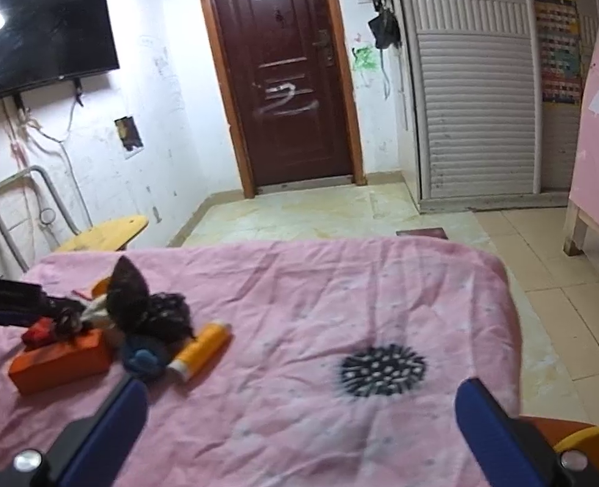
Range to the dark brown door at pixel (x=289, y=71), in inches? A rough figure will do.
95 in
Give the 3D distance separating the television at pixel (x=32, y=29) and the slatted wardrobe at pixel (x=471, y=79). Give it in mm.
2022 mm
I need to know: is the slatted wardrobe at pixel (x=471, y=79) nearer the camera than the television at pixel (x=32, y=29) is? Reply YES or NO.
NO
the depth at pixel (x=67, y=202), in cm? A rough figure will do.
131 cm
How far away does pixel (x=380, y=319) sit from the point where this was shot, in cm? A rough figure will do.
25 cm
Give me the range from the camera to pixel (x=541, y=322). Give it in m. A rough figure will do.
1.16 m
